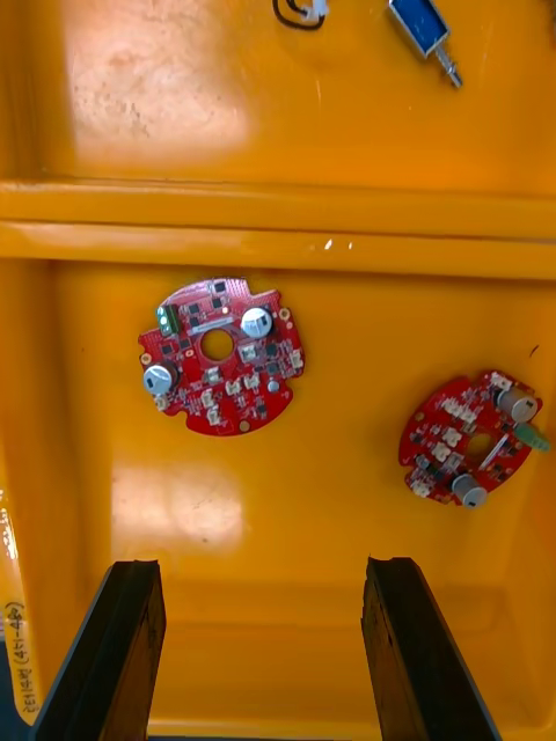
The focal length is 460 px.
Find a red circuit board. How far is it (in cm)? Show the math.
Location: (238, 391)
Opposite edges: (198, 283), (247, 431)
Size in pixels = sqrt((247 - 198)**2 + (431 - 283)**2) = 156 px
True size ~ 9.1 cm
Depth = focal length * true size / size in pixels = 460 * 9.1 / 156 = 26.8 cm
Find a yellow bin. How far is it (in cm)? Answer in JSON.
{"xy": [399, 233], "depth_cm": 18.9}
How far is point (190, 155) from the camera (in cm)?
23.8
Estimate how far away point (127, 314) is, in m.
0.265
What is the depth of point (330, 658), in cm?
31.8
